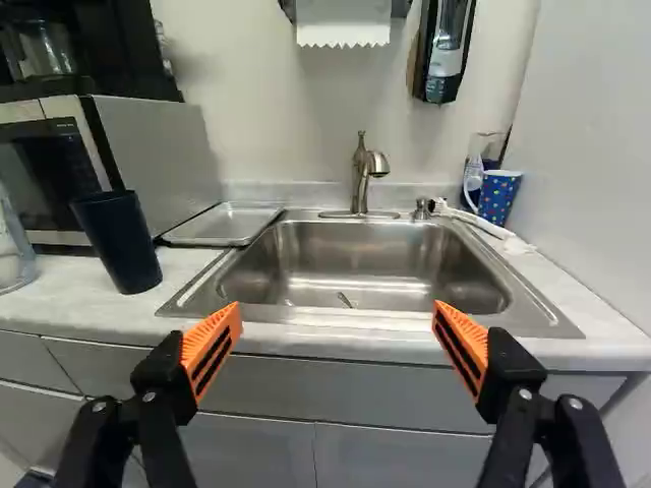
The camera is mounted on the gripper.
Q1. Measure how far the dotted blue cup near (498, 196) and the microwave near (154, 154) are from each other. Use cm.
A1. about 85.4 cm

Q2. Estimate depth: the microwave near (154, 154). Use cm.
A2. about 55.0 cm

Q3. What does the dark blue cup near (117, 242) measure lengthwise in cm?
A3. about 18.2 cm

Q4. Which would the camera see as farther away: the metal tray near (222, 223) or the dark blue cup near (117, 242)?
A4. the metal tray

